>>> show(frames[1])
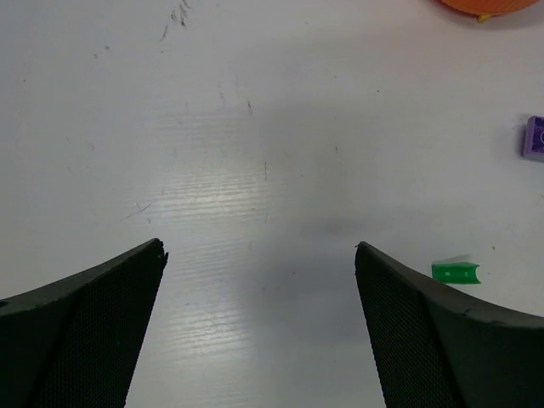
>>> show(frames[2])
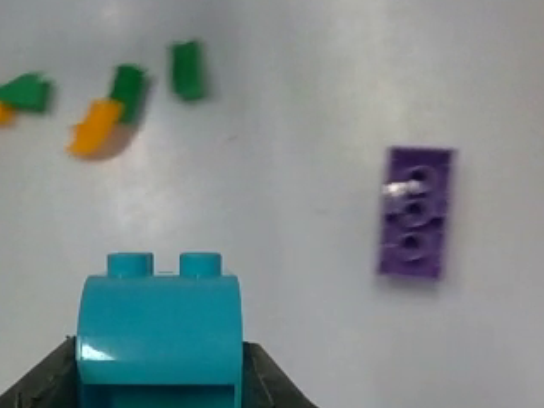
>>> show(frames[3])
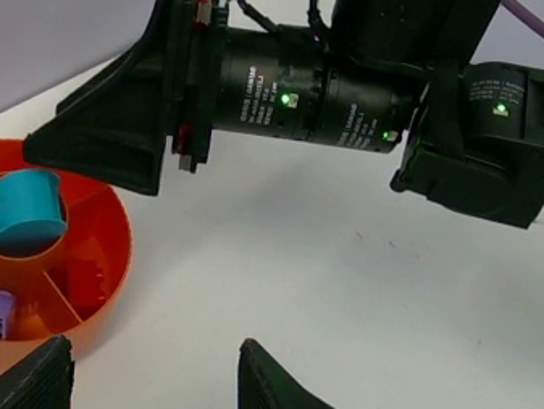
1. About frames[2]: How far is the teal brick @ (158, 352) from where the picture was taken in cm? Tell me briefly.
Depth: 12.4 cm.
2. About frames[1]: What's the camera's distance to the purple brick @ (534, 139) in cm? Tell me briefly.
I'd say 27.4 cm.
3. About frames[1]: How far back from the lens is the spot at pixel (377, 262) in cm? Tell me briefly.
Looks like 11.8 cm.
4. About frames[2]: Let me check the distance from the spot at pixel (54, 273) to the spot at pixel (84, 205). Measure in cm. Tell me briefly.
Around 4.4 cm, point to point.
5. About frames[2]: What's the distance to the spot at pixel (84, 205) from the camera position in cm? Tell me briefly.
About 38.0 cm from the camera.
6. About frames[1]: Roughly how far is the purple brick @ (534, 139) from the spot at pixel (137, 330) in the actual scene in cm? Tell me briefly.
Looks like 32.6 cm.
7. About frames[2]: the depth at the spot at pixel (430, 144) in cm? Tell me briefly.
Maybe 35.9 cm.
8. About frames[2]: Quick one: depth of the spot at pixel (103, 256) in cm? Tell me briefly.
About 37.5 cm from the camera.
